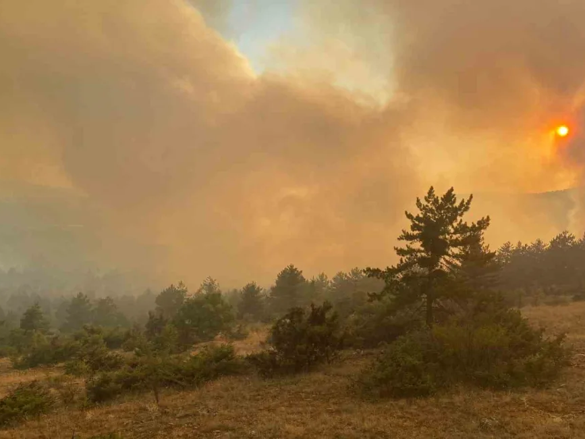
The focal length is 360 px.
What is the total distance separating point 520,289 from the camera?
50.2 meters

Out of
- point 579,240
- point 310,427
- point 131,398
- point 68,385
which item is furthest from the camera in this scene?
point 579,240

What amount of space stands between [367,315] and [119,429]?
18.3m

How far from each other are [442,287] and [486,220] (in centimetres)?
500

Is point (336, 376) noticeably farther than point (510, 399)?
Yes

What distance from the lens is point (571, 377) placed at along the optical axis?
525 inches

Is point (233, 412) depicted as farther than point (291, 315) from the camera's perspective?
No

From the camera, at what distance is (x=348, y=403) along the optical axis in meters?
12.7

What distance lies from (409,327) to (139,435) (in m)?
16.2

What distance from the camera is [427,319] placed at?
19795 millimetres

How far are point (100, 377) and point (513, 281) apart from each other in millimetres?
61850

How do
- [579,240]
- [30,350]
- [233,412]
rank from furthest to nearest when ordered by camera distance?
[579,240] → [30,350] → [233,412]

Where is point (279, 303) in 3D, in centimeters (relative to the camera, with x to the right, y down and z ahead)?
(-204, 1335, 5787)

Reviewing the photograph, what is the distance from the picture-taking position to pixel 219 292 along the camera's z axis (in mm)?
42509

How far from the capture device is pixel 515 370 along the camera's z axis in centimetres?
1300

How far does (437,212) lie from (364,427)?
13366 mm

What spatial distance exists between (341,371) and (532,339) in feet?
28.6

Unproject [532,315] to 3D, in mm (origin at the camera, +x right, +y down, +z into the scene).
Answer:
(21979, 8823, 32303)

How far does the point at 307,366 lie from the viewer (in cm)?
1841

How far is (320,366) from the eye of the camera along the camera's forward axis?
18989 millimetres

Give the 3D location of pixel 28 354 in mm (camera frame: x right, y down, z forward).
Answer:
(-22966, 11820, 32925)

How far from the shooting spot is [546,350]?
14.3 m

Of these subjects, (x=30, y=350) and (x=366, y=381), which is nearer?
(x=366, y=381)
